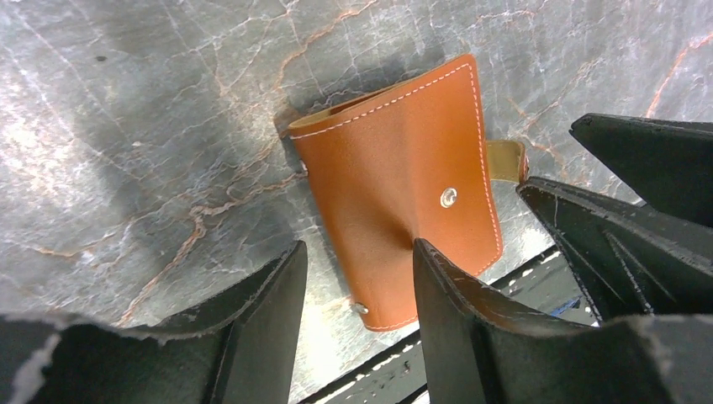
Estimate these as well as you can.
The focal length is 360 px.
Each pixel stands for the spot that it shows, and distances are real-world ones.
distance point (x=120, y=189) to point (x=522, y=130) - 194 millimeters
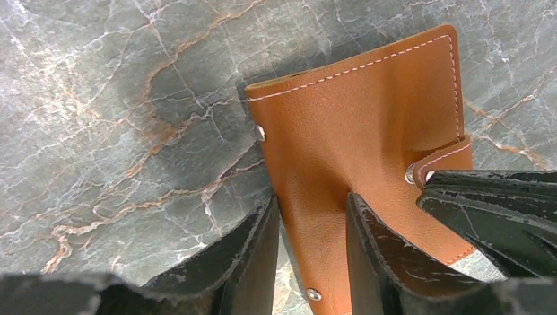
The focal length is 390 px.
distance point (x=161, y=56) to point (x=407, y=55) - 82 millimeters
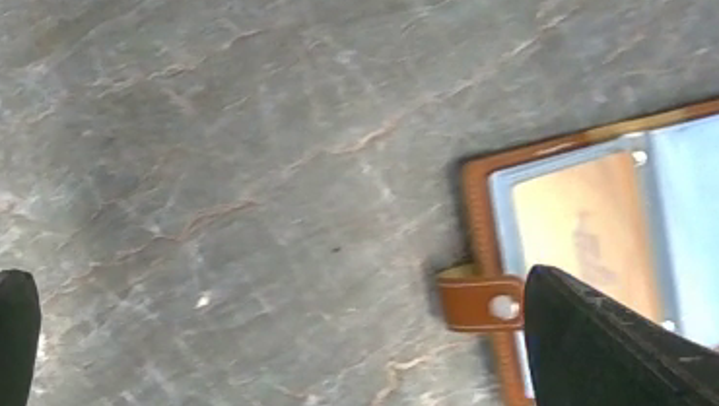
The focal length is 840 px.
distance point (x=131, y=370) to point (x=650, y=187) - 216 millimeters
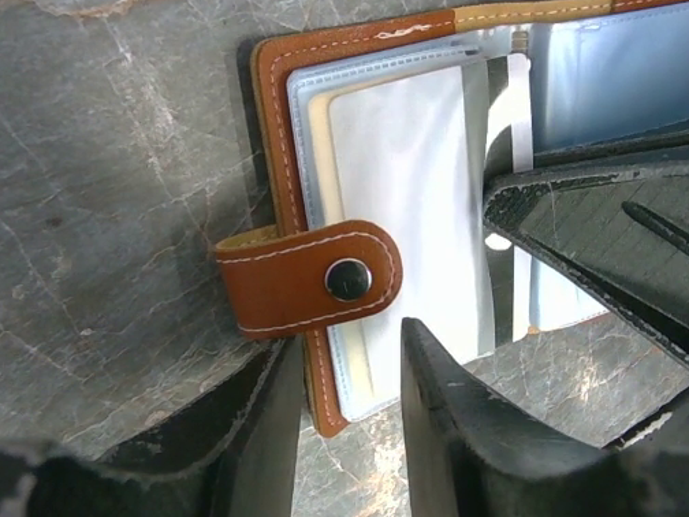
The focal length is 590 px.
distance point (x=89, y=337) to point (x=131, y=400) - 19 millimeters
